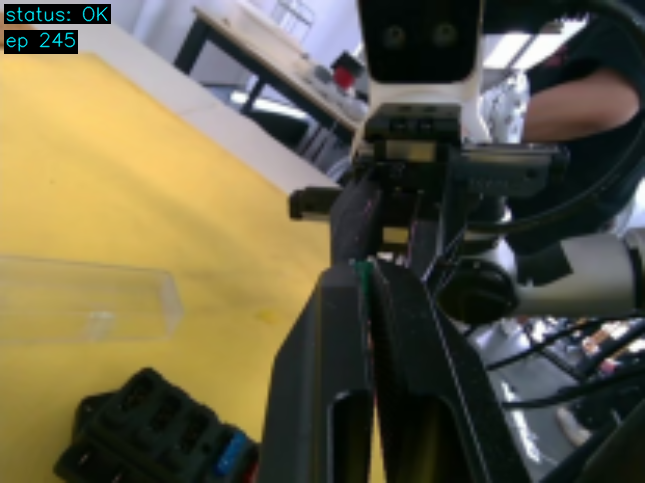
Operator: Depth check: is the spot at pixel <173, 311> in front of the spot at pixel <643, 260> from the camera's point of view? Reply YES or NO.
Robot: YES
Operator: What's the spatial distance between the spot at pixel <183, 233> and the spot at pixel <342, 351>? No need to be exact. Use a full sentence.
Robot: A string stretched from the spot at pixel <183, 233> to the spot at pixel <342, 351> would measure 284 mm.
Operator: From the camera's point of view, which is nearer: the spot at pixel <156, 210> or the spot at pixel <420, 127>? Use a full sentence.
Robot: In this photo, of the spot at pixel <156, 210> and the spot at pixel <420, 127>, the one closer to the camera is the spot at pixel <420, 127>.
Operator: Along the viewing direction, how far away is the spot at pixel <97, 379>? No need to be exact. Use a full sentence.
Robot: The z-distance from the camera to the spot at pixel <97, 379> is 191 mm.
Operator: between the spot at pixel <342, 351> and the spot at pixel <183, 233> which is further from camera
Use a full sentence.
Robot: Checking the spot at pixel <342, 351> against the spot at pixel <183, 233>, the farther from the camera turns out to be the spot at pixel <183, 233>.
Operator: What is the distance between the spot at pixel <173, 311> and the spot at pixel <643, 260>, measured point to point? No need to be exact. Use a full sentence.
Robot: Between the spot at pixel <173, 311> and the spot at pixel <643, 260>, the distance is 351 mm.
